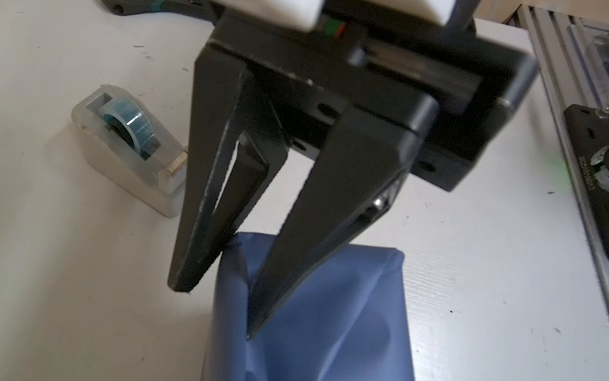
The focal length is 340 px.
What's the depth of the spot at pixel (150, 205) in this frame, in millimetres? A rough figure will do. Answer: 280mm.
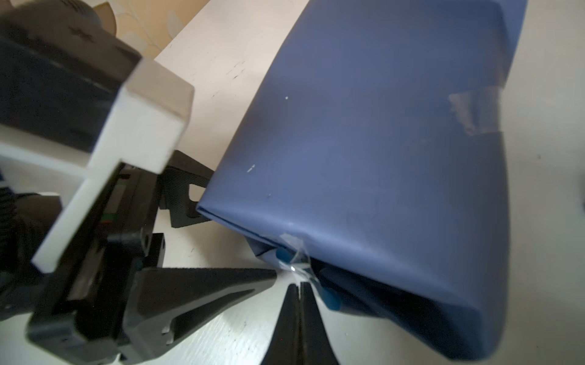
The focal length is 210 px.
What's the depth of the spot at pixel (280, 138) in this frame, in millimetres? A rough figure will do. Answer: 113mm.
